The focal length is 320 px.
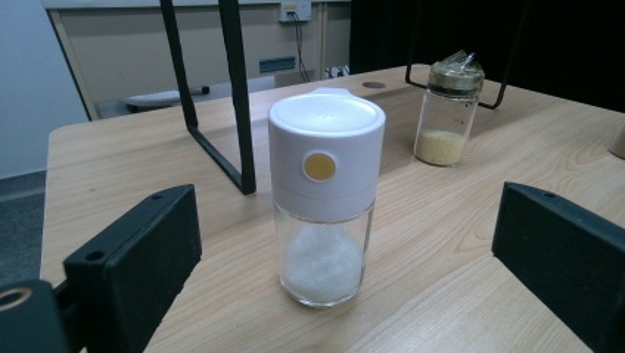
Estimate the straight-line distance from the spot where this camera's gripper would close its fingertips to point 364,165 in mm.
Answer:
79

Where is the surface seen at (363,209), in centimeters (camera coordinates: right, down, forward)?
(3.3, 2.1, 20.8)

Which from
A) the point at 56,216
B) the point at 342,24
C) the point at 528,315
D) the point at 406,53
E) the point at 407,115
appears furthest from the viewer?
the point at 342,24

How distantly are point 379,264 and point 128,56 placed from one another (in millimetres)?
1567

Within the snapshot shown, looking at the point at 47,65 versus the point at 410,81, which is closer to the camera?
the point at 410,81

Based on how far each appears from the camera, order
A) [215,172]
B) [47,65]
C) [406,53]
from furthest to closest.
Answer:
[406,53], [47,65], [215,172]

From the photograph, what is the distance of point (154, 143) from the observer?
1.633 feet

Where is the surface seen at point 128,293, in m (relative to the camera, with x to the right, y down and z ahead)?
(-0.036, 0.023, 0.062)

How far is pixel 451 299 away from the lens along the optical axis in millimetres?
258

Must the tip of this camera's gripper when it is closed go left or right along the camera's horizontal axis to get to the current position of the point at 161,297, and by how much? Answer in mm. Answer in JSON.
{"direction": "left", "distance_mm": 45}

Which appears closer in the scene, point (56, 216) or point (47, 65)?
point (56, 216)

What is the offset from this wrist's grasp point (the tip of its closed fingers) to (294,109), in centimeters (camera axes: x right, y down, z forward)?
(-2.1, -4.9, 8.4)

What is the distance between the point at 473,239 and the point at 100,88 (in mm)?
1640

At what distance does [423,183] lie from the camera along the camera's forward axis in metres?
0.411

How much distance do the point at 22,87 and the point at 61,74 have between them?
0.452ft

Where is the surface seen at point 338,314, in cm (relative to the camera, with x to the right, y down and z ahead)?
(2.0, 10.5, 24.5)

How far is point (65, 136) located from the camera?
0.517m

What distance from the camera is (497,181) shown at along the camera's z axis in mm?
418

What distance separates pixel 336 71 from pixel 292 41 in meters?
0.357

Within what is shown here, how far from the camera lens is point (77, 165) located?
432 millimetres

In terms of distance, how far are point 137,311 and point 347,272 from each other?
188 millimetres

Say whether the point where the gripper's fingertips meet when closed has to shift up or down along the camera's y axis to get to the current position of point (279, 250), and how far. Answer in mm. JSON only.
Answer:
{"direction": "down", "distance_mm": 47}

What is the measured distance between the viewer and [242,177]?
37.0 centimetres

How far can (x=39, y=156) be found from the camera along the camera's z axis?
1379mm

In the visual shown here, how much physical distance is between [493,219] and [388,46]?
1.526 meters

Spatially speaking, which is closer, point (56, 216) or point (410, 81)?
point (56, 216)

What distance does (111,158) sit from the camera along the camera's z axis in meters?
0.453
